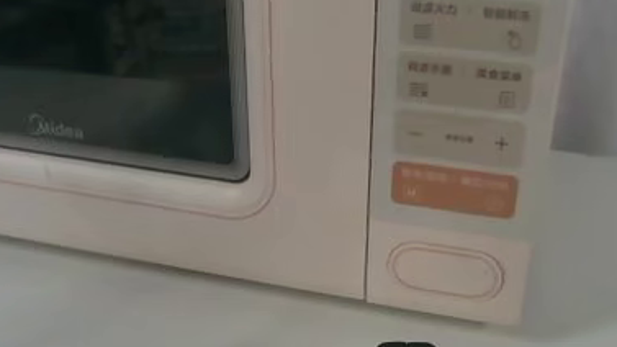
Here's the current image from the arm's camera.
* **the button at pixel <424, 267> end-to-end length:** 0.06 m.
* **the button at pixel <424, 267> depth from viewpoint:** 0.32 m.
